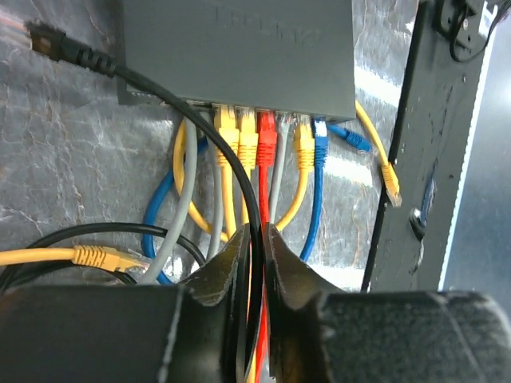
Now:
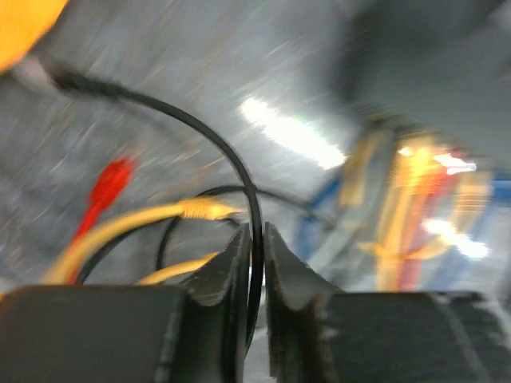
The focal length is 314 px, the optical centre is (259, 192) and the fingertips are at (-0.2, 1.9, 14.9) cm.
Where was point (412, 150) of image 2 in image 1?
[233, 122]
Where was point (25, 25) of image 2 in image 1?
out of view
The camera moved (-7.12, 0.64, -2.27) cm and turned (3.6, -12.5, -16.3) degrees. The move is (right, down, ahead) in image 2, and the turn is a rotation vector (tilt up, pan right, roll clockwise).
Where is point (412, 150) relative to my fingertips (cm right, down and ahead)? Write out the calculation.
Match in image 1: (233, 122)
Lens distortion: small
With the camera's turn undone = (233, 122) rotated by (-3.6, 12.5, 16.3) degrees = (319, 147)
Shift in x = 319 - 412 = -93 px
Pixels from centre = 319 - 259 = 60 px
Depth = (focal length · move right - pixels from centre · move ahead) / shift = (314 · (-7.12) - 60 · (-2.27)) / (-93) = (-2235.68 - (-136.2)) / (-93) = -2099.48 / (-93) = 22.6 cm
Right of the camera = (x - centre x) · depth / focal length = (412 - 259) · 22.6 / 314 = 11.0 cm
Down from the camera = (y - centre y) · depth / focal length = (150 - 192) · 22.6 / 314 = -3.0 cm
Offset = (right, down, depth) - fingertips = (11.0, -3.0, 22.6) - (-0.2, 1.9, 14.9) = (11.2, -4.9, 7.7) cm
Would closing now pinch that exact spot? no
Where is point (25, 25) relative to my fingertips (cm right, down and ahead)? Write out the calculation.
Match in image 1: out of view, so can't triangulate
Depth by eye ≈ 16.2 cm
Right of the camera ≈ -12.3 cm
Down from the camera ≈ -8.7 cm
Offset = (right, down, depth) - fingertips = (-12.3, -8.7, 16.2) - (-0.2, 1.9, 14.9) = (-12.1, -10.6, 1.3) cm
Would closing now pinch that exact spot? no
